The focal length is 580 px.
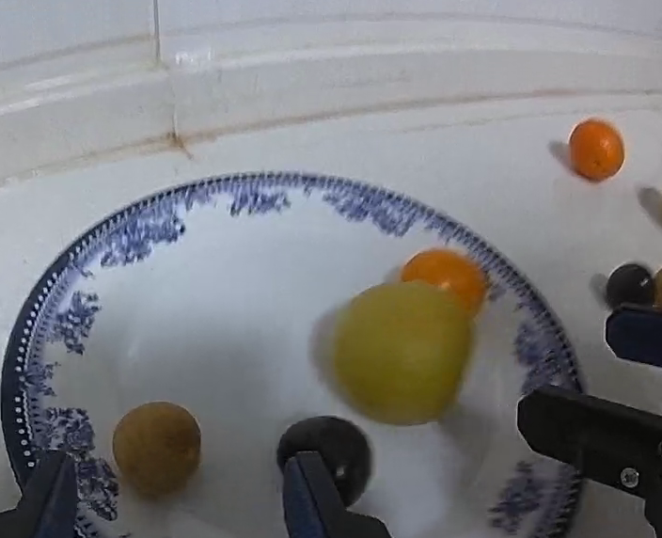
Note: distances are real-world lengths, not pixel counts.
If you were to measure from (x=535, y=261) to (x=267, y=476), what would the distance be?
0.615ft

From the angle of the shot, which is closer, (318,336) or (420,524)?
(420,524)

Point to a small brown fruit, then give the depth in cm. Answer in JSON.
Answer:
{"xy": [155, 448], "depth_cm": 15.6}

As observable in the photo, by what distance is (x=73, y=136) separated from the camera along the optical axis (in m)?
0.28

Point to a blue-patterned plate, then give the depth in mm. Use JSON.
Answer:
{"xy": [544, 527], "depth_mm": 169}

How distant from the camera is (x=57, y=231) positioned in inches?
9.95

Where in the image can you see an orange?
[446, 277]

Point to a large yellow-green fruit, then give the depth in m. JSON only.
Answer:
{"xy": [402, 354], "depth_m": 0.171}

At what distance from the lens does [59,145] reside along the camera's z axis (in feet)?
0.92

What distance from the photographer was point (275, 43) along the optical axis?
0.33 meters

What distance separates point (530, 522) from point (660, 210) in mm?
290

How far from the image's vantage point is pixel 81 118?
280 mm

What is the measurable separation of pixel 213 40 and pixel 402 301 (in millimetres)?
203

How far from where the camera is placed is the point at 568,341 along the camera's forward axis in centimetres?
23.1

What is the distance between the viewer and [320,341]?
22.1cm

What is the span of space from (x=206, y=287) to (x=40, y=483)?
0.14 metres

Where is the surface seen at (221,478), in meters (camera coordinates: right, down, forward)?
(-0.033, 0.066, 0.172)

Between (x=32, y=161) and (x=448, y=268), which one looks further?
(x=32, y=161)

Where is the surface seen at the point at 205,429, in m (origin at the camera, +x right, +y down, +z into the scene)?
(-0.041, 0.053, 0.184)

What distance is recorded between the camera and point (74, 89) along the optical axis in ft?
0.89

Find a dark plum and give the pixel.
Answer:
(336, 452)

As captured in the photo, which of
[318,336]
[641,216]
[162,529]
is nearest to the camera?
[162,529]
